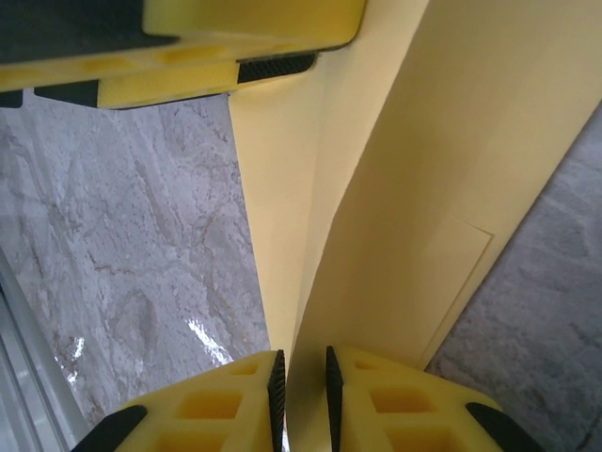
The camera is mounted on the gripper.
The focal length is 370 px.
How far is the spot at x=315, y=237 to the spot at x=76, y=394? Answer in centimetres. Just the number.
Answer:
17.8
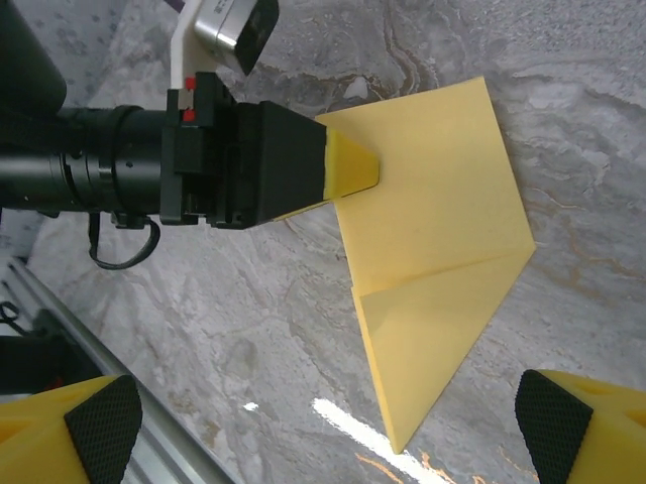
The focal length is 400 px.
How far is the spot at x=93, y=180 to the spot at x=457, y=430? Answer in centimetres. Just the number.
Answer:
21.9
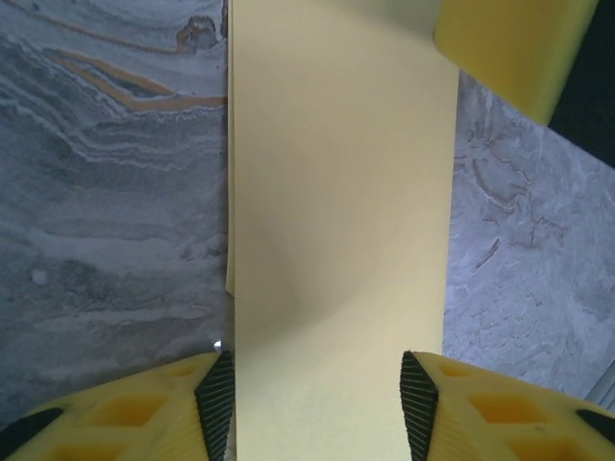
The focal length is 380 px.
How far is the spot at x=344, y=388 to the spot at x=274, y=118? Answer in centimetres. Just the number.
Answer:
9.2
